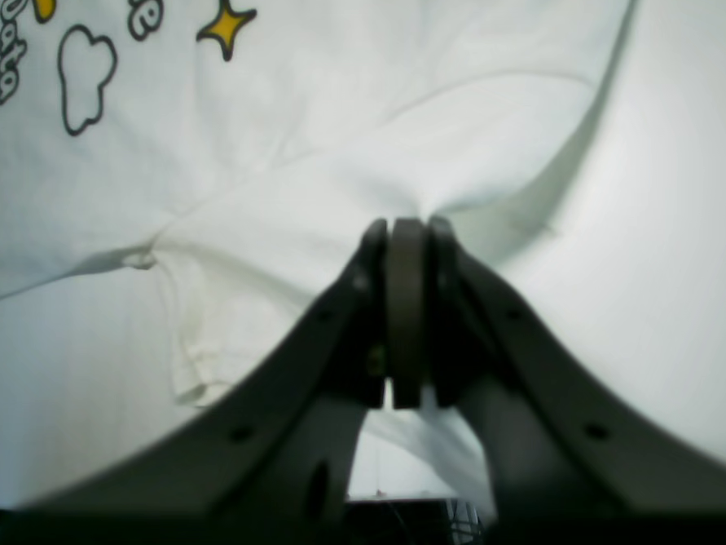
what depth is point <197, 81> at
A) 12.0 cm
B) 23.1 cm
B
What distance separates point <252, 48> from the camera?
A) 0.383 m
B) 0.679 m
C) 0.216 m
C
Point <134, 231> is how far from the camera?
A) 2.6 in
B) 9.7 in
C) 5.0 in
B
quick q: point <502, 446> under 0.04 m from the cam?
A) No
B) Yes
A
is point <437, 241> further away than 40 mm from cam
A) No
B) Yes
B
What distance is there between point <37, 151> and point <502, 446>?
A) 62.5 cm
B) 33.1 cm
B
